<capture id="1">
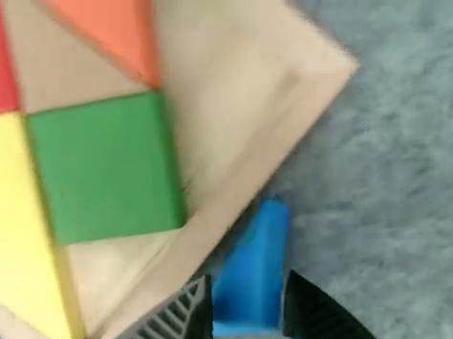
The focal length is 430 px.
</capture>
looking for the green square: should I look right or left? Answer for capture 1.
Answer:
left
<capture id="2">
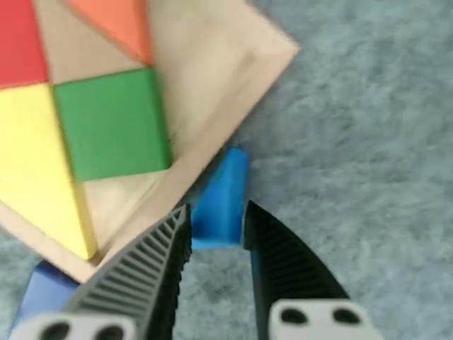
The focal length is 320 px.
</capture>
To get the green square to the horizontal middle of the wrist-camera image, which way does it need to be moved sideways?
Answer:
right
